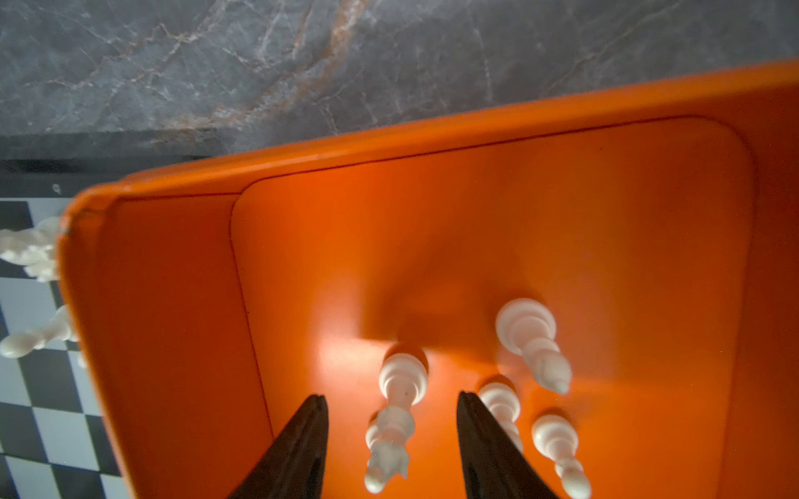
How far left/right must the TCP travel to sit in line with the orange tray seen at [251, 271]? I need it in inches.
2.3 in left, roughly.
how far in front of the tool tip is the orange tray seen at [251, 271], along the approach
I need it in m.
About 0.040 m.
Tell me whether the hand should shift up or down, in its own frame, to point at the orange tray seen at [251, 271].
You'd move up.
